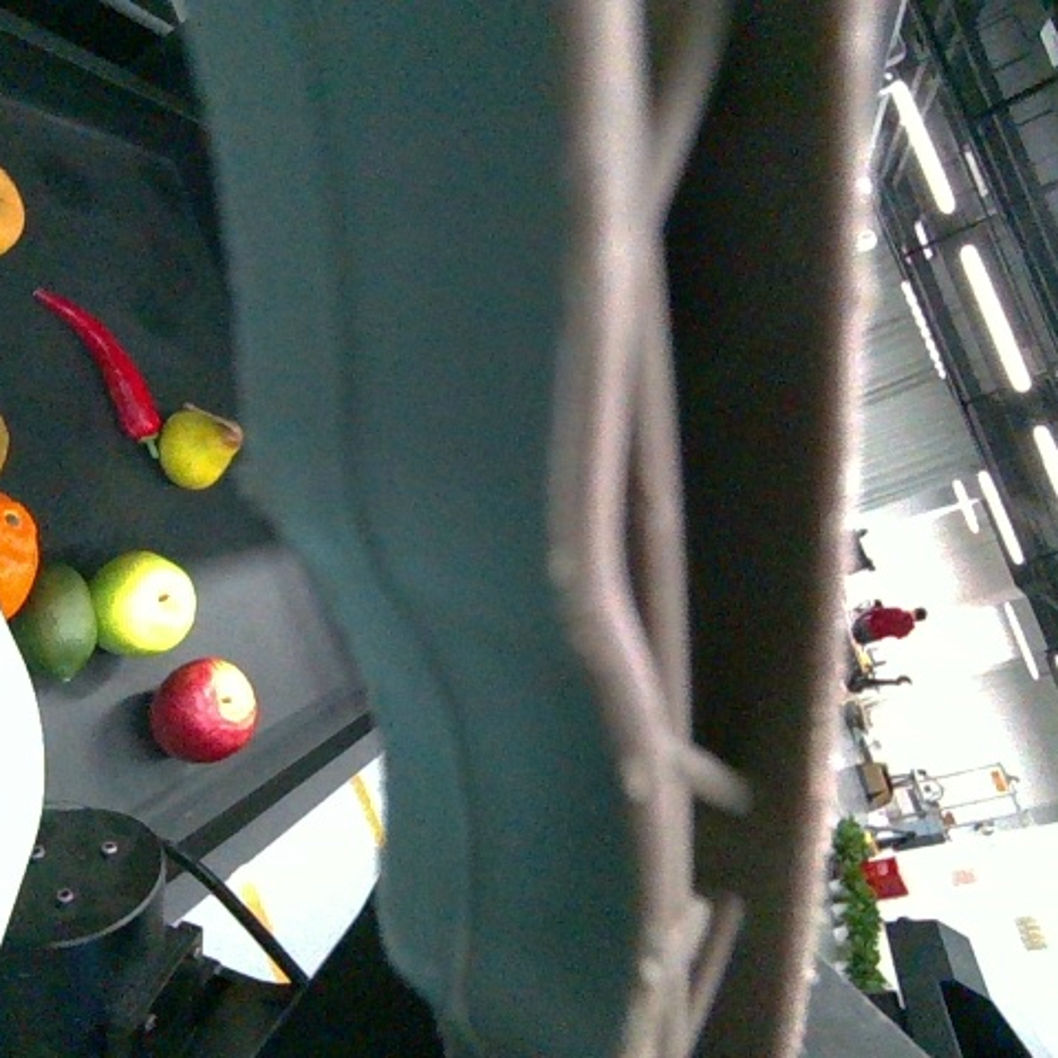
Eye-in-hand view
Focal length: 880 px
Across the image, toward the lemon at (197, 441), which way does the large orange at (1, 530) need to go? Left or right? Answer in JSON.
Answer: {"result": "right"}
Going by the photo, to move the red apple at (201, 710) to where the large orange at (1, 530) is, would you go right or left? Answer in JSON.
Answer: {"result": "left"}
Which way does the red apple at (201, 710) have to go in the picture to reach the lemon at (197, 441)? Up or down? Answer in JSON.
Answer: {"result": "up"}
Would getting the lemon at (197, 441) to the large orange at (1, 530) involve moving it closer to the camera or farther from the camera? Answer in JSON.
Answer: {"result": "closer"}
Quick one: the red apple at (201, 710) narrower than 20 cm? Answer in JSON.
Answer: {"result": true}
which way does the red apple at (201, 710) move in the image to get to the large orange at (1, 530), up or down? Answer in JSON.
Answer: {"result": "up"}
